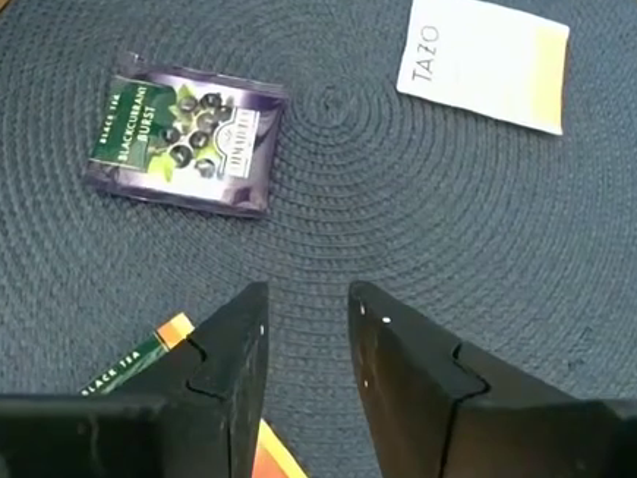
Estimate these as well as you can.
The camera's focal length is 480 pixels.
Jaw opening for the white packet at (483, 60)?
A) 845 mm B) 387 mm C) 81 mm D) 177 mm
C) 81 mm
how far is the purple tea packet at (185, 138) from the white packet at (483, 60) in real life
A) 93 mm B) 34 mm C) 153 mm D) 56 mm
C) 153 mm
